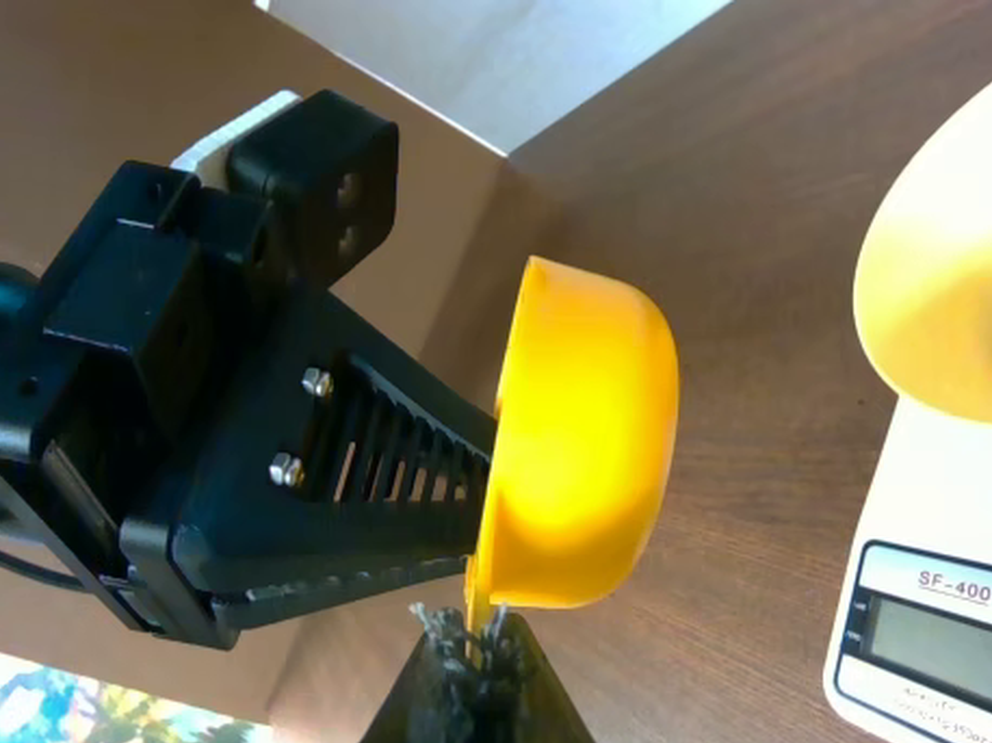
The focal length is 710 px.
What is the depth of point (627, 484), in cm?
10.5
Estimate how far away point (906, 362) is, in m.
0.21
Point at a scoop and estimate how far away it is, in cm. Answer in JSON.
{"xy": [581, 434], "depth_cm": 10.4}
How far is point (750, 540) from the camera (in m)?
0.33
